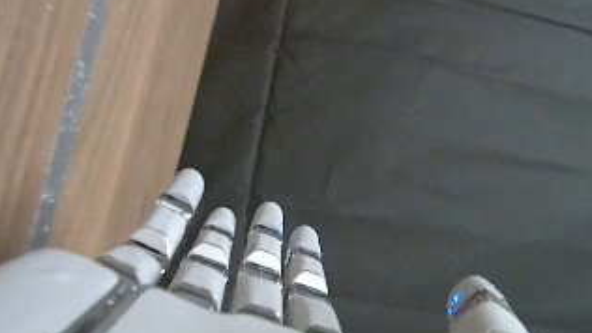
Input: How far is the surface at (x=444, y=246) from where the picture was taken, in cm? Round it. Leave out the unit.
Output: 53
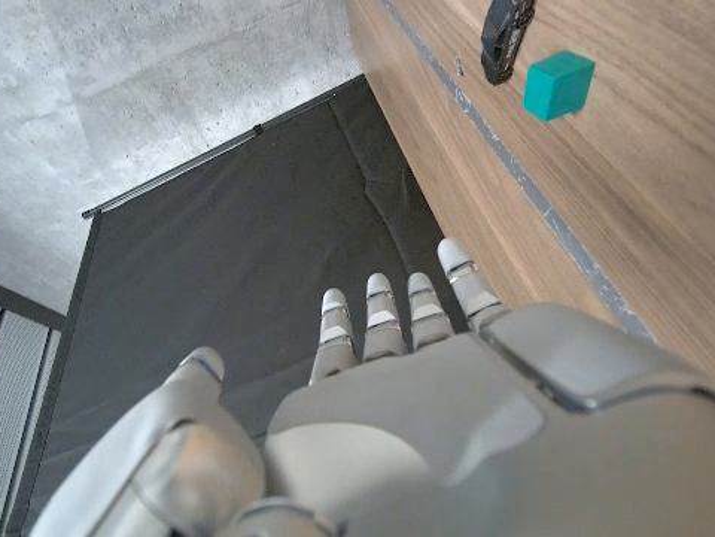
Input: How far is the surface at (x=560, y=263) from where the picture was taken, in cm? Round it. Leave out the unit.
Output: 31
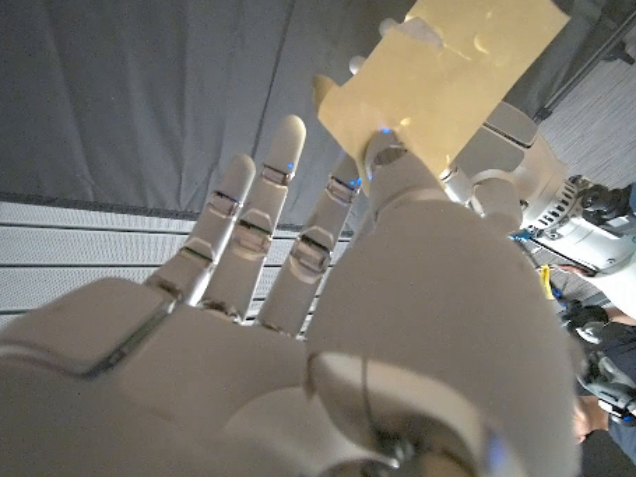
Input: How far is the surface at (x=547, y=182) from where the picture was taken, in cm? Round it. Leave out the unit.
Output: 28
